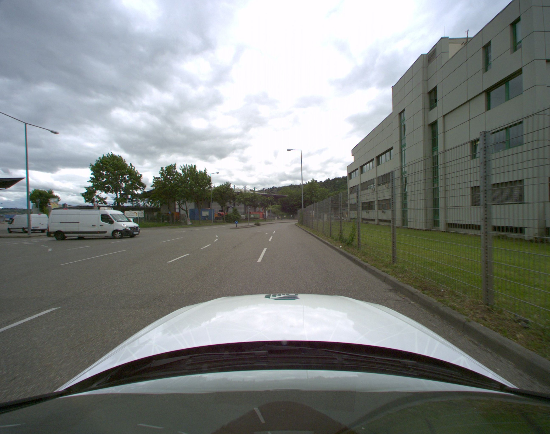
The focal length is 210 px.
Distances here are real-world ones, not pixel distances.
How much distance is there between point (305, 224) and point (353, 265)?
19001 millimetres

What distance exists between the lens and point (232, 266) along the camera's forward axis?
651cm

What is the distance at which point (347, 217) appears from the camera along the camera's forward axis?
9219 mm

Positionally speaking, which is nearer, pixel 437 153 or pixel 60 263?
pixel 437 153

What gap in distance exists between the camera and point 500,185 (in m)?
15.9

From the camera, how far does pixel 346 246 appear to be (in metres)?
8.71

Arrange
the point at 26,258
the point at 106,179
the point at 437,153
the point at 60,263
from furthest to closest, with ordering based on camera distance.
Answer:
the point at 106,179
the point at 26,258
the point at 60,263
the point at 437,153

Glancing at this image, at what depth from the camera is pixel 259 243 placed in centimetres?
1138

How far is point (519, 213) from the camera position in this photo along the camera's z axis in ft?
47.6

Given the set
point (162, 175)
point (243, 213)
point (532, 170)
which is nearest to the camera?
point (532, 170)

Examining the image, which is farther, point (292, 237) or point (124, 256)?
point (292, 237)

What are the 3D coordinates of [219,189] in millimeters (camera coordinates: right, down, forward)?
(-13833, -5975, 48361)

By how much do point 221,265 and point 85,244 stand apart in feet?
39.2

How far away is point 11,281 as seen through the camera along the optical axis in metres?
5.11

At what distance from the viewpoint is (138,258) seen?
7.71 meters

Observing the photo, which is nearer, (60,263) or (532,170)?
(60,263)

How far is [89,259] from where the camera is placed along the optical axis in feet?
25.3

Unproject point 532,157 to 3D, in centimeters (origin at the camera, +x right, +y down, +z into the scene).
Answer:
(1666, -376, 1352)

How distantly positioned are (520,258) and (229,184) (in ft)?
158

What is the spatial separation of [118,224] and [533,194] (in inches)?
1172

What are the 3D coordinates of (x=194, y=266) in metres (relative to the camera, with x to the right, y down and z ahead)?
(-2.60, 1.55, 6.36)

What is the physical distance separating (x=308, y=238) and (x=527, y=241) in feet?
49.0

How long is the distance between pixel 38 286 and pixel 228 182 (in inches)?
1858
